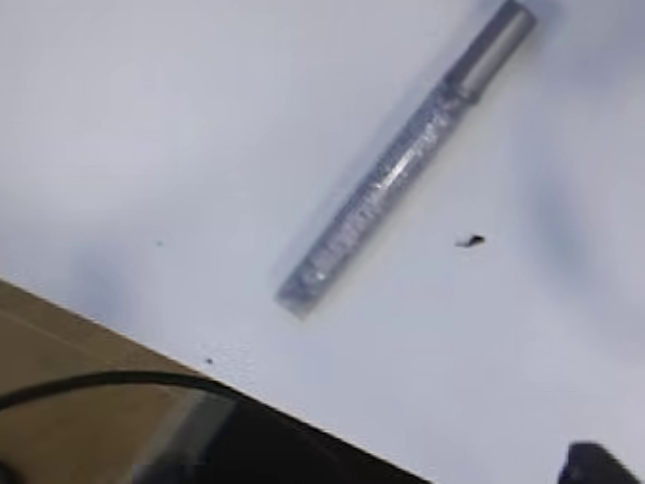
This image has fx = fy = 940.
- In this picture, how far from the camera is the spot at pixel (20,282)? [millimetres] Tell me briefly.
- 389 millimetres.
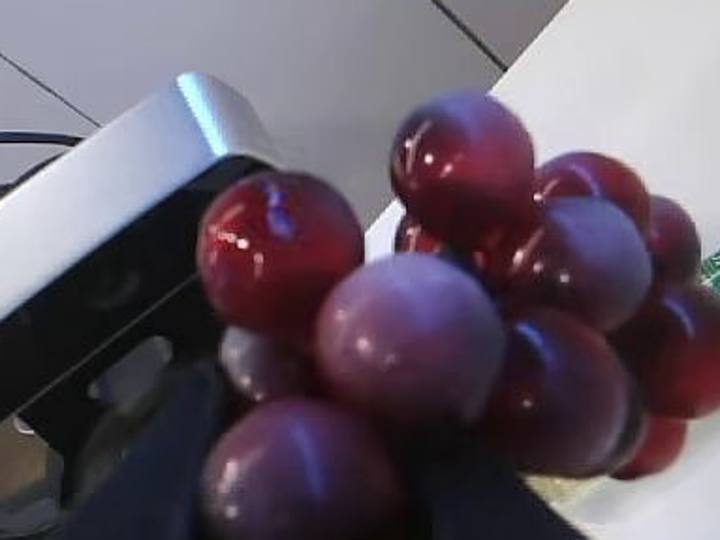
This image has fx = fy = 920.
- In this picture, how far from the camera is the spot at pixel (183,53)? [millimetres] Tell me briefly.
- 1194 millimetres.
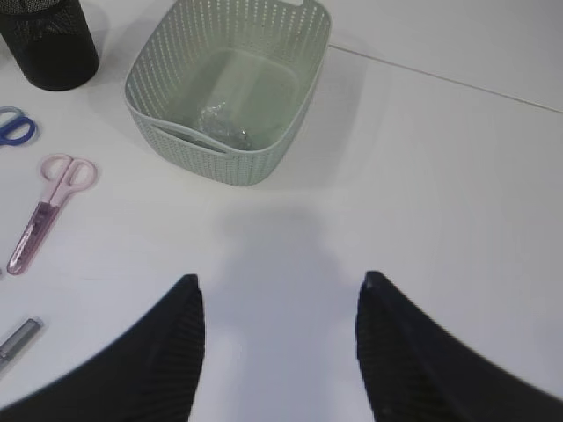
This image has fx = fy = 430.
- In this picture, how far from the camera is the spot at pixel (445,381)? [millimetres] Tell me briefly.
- 69 millimetres.
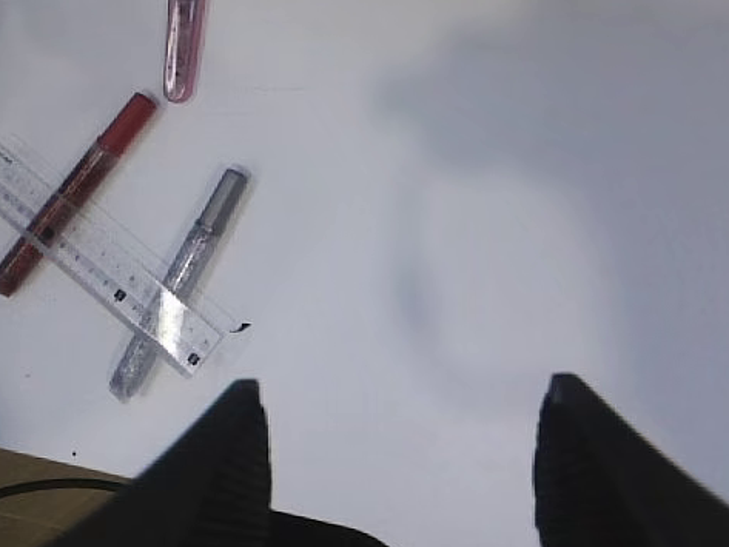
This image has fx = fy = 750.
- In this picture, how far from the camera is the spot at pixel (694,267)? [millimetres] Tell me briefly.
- 338 millimetres.
